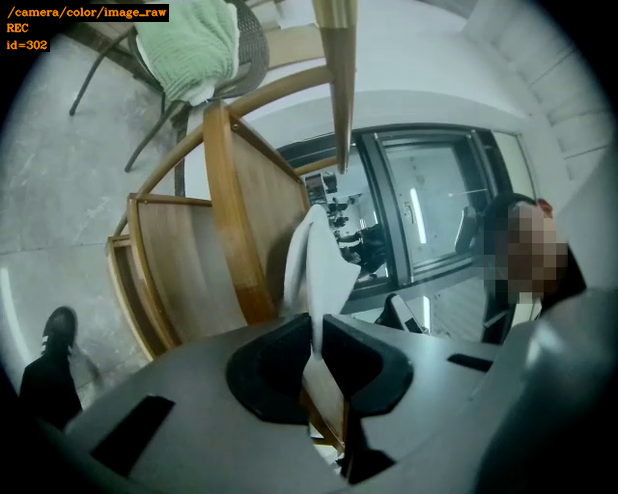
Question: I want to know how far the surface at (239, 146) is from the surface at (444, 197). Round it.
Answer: Best guess: 122 centimeters.

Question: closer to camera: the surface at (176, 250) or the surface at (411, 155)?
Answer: The closer one is the surface at (176, 250).

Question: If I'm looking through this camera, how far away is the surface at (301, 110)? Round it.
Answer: Roughly 47 centimeters.

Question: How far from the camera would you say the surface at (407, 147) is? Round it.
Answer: It's roughly 74 centimeters from the lens.

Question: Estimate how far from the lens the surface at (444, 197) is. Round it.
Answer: It's roughly 78 centimeters from the lens.

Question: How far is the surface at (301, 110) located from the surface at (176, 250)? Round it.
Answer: 65 centimeters

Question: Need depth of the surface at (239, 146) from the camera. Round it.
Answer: Its depth is about 13 centimeters.

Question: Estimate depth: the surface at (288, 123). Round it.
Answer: Roughly 53 centimeters from the viewpoint.

